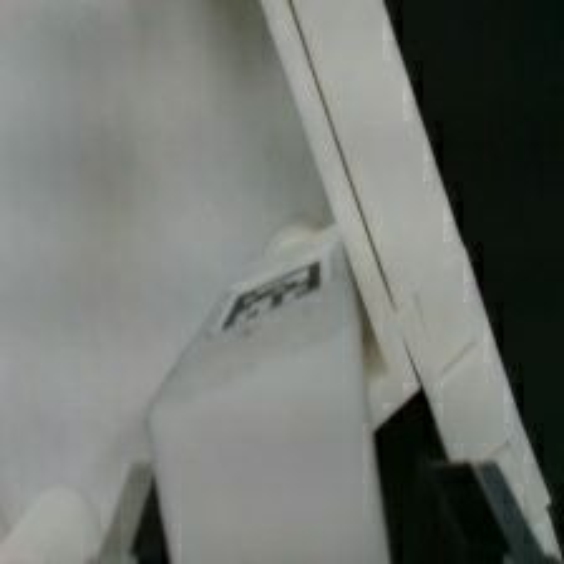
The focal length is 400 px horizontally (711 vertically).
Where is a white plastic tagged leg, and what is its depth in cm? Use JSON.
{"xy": [260, 434], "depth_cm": 5.6}
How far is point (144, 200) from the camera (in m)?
0.15
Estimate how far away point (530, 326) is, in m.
0.14
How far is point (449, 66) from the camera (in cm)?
13.4
